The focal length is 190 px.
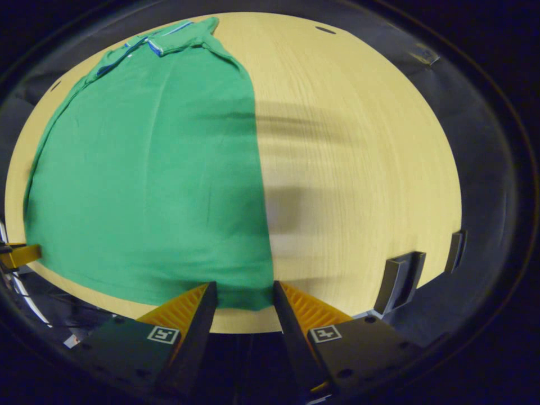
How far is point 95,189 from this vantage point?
0.110 meters

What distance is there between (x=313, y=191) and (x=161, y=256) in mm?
133

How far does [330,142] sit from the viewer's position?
0.147 metres

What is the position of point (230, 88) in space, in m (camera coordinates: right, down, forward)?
(-0.033, -0.127, 0.140)

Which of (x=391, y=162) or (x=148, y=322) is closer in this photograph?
(x=148, y=322)

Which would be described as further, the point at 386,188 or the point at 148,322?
the point at 386,188

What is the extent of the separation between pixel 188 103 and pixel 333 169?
146mm

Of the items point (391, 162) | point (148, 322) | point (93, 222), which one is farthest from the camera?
point (391, 162)

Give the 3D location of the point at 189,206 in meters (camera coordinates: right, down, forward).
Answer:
(-0.059, 0.003, 0.125)

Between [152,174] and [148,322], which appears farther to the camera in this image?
[152,174]

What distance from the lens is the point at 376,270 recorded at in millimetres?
146

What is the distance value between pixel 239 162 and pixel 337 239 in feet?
0.344

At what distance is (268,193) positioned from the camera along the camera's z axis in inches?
5.33

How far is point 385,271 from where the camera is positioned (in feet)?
0.481

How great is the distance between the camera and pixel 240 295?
126mm

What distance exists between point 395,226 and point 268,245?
0.436ft

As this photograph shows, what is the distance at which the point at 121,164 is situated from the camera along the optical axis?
117 millimetres

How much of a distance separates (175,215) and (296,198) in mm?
93

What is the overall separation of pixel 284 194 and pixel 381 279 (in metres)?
0.146

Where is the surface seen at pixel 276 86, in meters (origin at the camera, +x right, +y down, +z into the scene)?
(0.012, -0.133, 0.148)

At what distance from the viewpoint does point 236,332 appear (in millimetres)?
123

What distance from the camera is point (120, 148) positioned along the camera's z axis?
11.7 cm

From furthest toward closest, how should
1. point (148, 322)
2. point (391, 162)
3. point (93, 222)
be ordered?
point (391, 162), point (93, 222), point (148, 322)
